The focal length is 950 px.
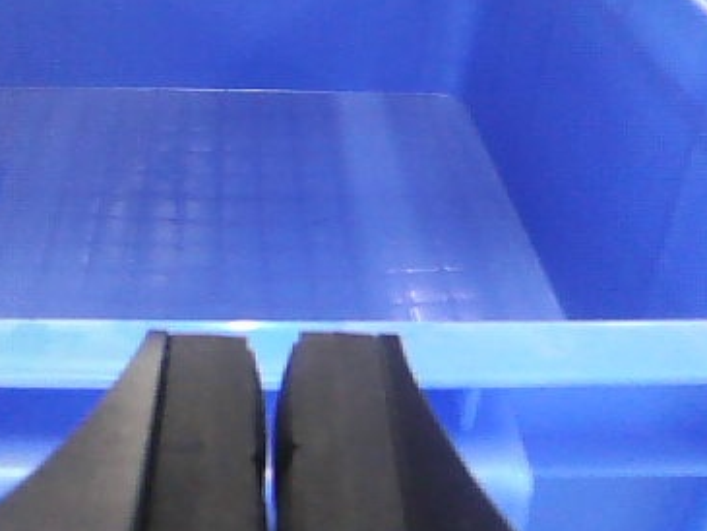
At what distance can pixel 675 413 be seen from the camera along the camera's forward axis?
0.605ft

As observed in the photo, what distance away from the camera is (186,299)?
0.40 meters

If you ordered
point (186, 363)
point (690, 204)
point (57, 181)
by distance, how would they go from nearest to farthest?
point (186, 363), point (690, 204), point (57, 181)

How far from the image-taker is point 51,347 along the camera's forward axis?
6.17 inches

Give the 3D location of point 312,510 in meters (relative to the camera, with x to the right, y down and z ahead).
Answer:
(-0.004, 0.021, 0.084)

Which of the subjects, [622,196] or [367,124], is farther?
[367,124]

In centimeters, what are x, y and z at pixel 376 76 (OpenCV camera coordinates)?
(1.4, -11.2, 56.3)

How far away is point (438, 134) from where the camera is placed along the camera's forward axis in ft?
1.76

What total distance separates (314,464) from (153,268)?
0.34 meters

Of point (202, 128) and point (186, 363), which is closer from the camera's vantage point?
point (186, 363)

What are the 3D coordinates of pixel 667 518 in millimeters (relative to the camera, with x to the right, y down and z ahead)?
(61, 49, 203)

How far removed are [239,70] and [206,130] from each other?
0.05 meters

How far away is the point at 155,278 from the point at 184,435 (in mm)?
327

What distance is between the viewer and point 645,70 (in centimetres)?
34.0

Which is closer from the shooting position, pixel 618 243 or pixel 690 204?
pixel 690 204

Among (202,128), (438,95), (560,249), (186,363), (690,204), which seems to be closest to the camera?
(186,363)

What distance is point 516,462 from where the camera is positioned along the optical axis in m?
0.18

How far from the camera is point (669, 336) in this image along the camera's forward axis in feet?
0.57

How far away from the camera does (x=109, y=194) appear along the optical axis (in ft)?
1.52

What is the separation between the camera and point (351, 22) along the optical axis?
1.778ft

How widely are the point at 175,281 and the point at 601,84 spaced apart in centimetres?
19.2

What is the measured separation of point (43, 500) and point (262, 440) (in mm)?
24

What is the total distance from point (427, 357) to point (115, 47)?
1.387ft
